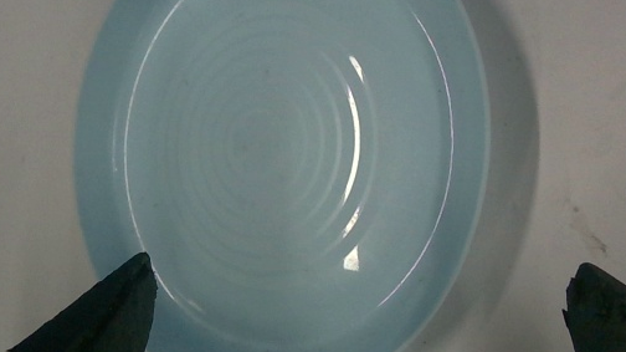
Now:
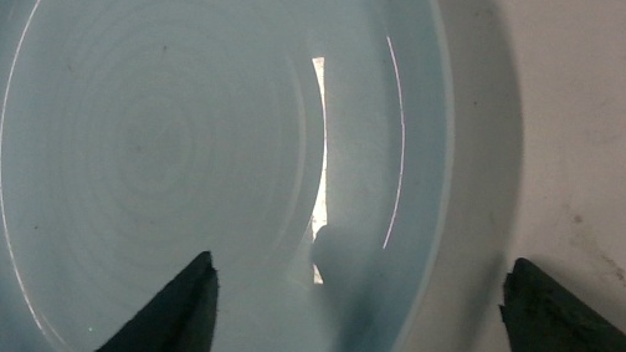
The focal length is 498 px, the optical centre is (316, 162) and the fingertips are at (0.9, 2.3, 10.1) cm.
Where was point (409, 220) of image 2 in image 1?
[454, 207]
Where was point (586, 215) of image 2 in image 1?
[582, 207]
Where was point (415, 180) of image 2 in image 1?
[460, 178]
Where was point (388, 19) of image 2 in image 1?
[443, 60]
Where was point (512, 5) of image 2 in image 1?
[534, 56]
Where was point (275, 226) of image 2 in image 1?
[351, 211]
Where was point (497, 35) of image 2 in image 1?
[523, 76]
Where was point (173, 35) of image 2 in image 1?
[273, 62]
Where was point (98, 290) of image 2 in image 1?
[207, 253]
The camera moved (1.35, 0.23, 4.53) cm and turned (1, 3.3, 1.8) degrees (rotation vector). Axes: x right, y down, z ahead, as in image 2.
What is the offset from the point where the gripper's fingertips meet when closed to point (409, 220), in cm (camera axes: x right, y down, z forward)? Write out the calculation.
Match in image 1: (454, 207)
Lens distortion: small
Without the rotation = (454, 207) rotated by (-1, -3.3, -1.8) degrees = (425, 211)
Disparity in x = 425 - 409 = 16 px
Pixels from centre = 425 - 316 = 109 px
Depth = (focal length * move right - pixels from centre * move ahead) / disparity = (498 * 1.35 - 109 * 4.53) / 16 = (672.3 - 493.77) / 16 = 178.53 / 16 = 11.2 cm
Right of the camera = (x - centre x) * depth / focal length = (409 - 316) * 11.2 / 498 = 2.1 cm
Down from the camera = (y - centre y) * depth / focal length = (220 - 162) * 11.2 / 498 = 1.3 cm
Offset = (right, down, depth) - fingertips = (2.1, 1.3, 11.2) - (0.9, 2.3, 10.1) = (1.2, -1.0, 1.1) cm
Between the fingers? maybe
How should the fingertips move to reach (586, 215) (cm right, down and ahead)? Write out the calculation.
Match in image 1: (582, 207)
Lens distortion: small
Without the rotation = (582, 207) rotated by (-1, -3.3, -1.8) degrees = (548, 207)
Disparity in x = 548 - 586 = -38 px
Pixels from centre = 548 - 316 = 232 px
Depth = (focal length * move right - pixels from centre * move ahead) / disparity = (498 * 1.35 - 232 * 4.53) / (-38) = (672.3 - 1050.96) / (-38) = -378.66 / (-38) = 10.0 cm
Right of the camera = (x - centre x) * depth / focal length = (586 - 316) * 10.0 / 498 = 5.4 cm
Down from the camera = (y - centre y) * depth / focal length = (215 - 162) * 10.0 / 498 = 1.1 cm
Offset = (right, down, depth) - fingertips = (5.4, 1.1, 10.0) - (0.9, 2.3, 10.1) = (4.5, -1.2, -0.1) cm
Between the fingers? maybe
